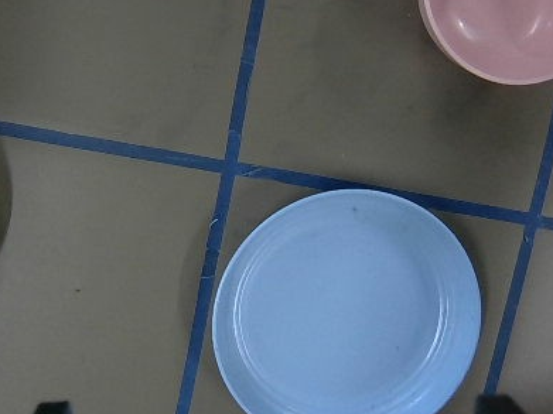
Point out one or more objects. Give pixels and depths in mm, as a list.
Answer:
- periwinkle blue plate (345, 318): 518 mm

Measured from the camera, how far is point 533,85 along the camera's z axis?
1.670 ft

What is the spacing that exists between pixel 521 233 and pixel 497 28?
0.521ft

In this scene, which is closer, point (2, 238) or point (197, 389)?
point (2, 238)

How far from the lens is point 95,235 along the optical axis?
479 millimetres

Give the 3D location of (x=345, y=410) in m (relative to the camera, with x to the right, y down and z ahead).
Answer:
(0.053, 0.159, 0.529)

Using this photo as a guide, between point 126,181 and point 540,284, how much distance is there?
13.11 inches

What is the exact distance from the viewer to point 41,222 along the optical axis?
0.471m

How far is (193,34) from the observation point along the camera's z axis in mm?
463

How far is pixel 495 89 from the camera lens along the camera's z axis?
0.505m

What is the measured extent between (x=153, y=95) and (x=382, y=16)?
0.579ft

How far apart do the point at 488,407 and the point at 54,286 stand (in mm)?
396

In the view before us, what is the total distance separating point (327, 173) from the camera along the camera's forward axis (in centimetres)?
49.8

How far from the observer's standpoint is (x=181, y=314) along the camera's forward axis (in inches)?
19.72

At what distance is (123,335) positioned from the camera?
49.7 cm

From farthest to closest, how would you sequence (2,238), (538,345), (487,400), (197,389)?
(538,345), (197,389), (2,238), (487,400)

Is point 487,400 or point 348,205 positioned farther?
point 348,205

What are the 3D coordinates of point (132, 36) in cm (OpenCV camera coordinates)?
(-10.2, -12.2, 45.7)
